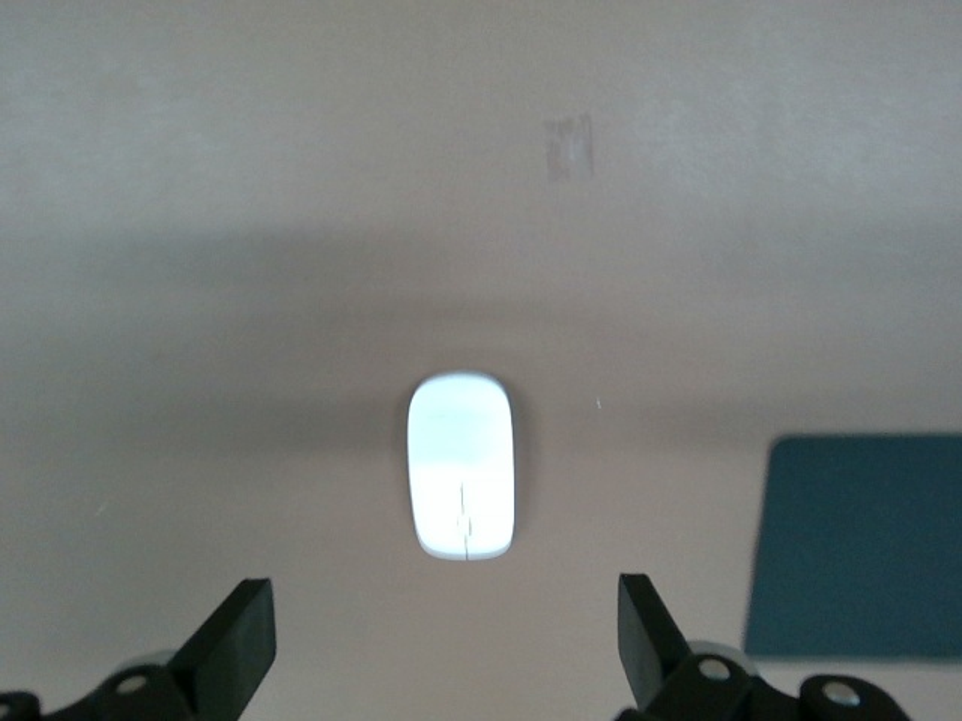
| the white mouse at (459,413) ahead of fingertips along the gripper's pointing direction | 6.3 inches |
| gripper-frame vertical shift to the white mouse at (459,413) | 0.9 inches up |
